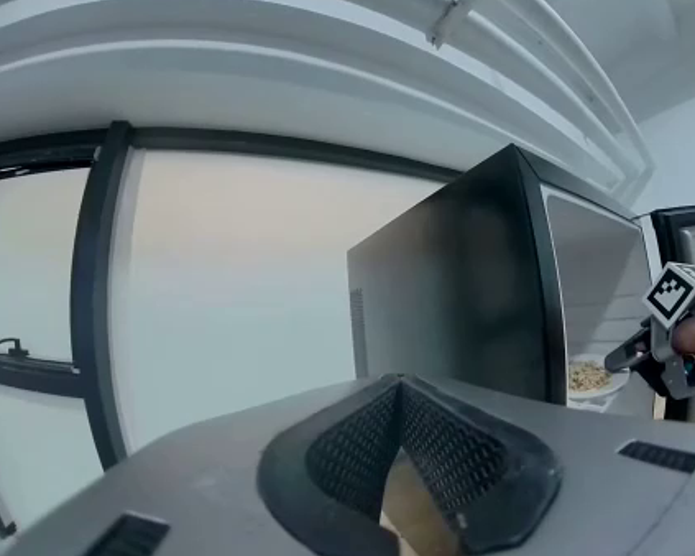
Which one is closer up, pixel (597, 163) or pixel (405, 102)?
Answer:
pixel (405, 102)
Which one is closer up, pixel (432, 290) or pixel (332, 362)?
Answer:
pixel (432, 290)
Which one is closer up, pixel (288, 115) or pixel (474, 359)?
Answer:
pixel (474, 359)
